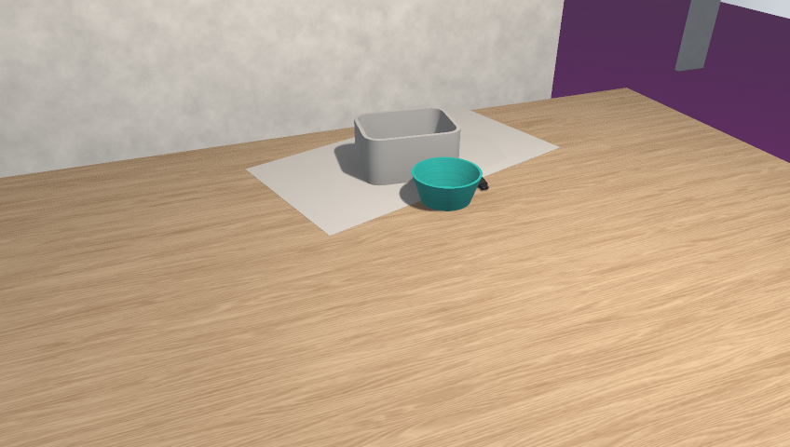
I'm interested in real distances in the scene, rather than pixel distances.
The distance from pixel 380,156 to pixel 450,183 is 12.3 centimeters.
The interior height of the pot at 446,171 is 4.4 centimeters.
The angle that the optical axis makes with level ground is 31°.
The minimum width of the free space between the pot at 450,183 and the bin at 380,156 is 1.4 centimeters.
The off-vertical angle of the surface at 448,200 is 18°.
